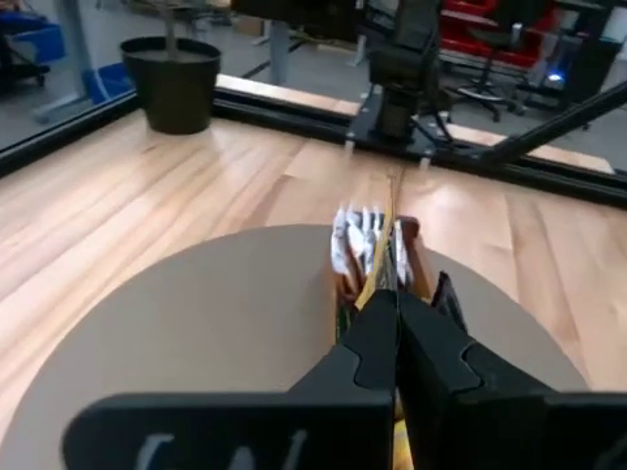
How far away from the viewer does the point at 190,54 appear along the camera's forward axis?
1.913ft

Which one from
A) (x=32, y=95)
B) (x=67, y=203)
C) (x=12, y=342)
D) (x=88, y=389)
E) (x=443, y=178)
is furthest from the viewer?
(x=32, y=95)

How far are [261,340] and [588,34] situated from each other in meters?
3.714

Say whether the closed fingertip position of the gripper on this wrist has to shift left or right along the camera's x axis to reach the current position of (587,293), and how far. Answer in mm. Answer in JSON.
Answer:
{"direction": "right", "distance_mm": 248}

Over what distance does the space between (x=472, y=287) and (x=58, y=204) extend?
400mm

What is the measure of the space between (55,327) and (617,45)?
3.855m

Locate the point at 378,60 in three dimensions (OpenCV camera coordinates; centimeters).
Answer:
(8.0, -21.4, 51.4)

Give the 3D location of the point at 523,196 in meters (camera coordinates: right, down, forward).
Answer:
(0.277, -0.051, 0.533)

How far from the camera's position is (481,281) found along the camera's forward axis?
0.387m

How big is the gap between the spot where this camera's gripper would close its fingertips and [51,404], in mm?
248

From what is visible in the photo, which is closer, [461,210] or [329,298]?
[329,298]

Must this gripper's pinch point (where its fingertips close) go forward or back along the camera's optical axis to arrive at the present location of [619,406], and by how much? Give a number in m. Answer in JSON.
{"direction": "back", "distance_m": 0.076}

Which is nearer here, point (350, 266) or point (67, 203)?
point (350, 266)

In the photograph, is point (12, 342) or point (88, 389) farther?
point (12, 342)

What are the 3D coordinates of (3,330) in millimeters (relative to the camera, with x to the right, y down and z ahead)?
(-209, 65, 306)

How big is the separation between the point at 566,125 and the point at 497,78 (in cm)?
320.7

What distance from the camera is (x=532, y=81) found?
3209 mm

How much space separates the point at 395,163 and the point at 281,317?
1.044 ft

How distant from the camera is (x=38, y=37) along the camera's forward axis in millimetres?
2783

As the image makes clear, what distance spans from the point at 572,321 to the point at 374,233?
0.695 feet

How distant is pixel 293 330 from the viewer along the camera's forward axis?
32.5cm

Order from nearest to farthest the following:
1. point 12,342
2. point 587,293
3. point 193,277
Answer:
point 12,342 → point 193,277 → point 587,293

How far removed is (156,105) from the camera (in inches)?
21.52

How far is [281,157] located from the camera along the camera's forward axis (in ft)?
1.809

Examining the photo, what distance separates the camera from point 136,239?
39.6cm

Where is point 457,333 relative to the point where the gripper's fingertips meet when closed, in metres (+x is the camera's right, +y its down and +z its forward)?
(0.006, -0.002, -0.031)

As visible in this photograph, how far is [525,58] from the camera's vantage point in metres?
3.172
